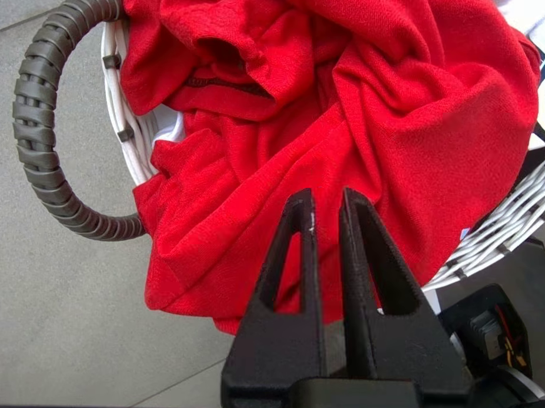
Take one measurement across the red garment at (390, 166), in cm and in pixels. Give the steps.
Physical size: about 18.3 cm
Edge pixels: (155, 166), (520, 166)
Apparent size = 520 - 155 = 365 px
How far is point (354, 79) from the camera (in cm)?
16.9
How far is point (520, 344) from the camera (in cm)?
59.3
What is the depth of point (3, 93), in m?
0.487
